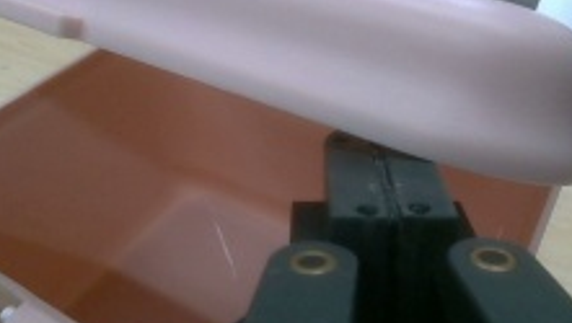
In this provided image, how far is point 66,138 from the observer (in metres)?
0.274

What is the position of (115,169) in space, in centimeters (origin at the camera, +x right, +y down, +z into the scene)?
(-9.1, 0.4, 30.8)

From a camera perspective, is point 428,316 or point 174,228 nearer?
point 428,316

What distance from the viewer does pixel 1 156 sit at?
24.9 cm

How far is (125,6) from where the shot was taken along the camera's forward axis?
0.341ft

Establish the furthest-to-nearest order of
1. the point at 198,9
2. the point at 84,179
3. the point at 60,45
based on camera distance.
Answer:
1. the point at 60,45
2. the point at 84,179
3. the point at 198,9

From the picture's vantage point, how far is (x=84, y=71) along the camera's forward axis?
0.891 ft

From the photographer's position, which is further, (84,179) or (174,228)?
(174,228)

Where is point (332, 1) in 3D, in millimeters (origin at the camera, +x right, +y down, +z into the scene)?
(7, -24, 81)

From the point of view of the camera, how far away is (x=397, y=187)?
0.080 m

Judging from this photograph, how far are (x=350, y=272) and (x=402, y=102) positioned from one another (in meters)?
0.025

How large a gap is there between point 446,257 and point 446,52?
0.088 feet

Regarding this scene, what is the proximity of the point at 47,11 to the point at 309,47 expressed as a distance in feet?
0.202

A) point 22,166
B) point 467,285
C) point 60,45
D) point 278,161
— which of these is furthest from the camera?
point 60,45

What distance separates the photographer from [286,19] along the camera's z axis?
0.086m

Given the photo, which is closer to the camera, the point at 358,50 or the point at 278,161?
the point at 358,50

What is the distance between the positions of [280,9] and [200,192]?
0.290 meters

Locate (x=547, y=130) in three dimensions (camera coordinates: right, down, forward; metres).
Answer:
(0.037, -0.004, 0.076)

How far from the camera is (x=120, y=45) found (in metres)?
0.108

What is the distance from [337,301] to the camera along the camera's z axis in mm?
62

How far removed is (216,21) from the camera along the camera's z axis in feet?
0.305

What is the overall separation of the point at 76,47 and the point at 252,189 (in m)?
0.277

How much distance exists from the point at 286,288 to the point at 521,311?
25mm
